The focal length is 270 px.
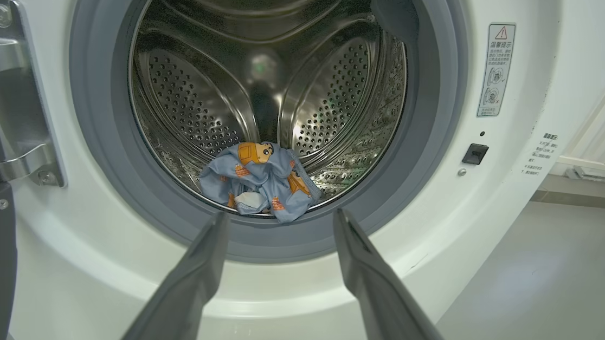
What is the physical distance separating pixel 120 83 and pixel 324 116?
408mm

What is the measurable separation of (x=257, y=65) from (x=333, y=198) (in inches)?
11.17

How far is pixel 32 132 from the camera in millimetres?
174

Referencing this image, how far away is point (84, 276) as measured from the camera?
9.30 inches

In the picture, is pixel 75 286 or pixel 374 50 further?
pixel 374 50

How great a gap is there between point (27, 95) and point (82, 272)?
0.547 ft

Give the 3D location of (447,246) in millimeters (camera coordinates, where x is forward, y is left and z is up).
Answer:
(311, -166, -88)

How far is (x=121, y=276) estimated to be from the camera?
257 millimetres

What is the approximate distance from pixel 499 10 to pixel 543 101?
93mm

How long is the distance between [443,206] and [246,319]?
26.5 cm

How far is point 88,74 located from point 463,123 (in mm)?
306

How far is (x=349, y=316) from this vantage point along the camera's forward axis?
0.355 meters

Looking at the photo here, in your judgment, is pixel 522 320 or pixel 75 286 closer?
pixel 75 286

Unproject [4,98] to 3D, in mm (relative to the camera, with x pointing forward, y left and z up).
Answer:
(154, 197, 48)

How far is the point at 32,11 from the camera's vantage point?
142mm

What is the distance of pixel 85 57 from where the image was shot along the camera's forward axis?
0.528 feet

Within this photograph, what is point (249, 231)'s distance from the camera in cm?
29.9

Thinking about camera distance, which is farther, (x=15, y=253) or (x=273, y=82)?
(x=273, y=82)

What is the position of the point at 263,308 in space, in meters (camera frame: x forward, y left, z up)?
(0.321, 0.048, -0.170)

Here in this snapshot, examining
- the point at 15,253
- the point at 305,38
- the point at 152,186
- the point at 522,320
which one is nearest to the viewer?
the point at 15,253

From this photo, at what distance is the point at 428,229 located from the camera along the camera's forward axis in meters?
0.312

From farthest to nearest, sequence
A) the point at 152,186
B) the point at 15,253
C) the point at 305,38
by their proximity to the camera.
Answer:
the point at 305,38 → the point at 152,186 → the point at 15,253

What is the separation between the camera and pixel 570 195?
1.224 metres
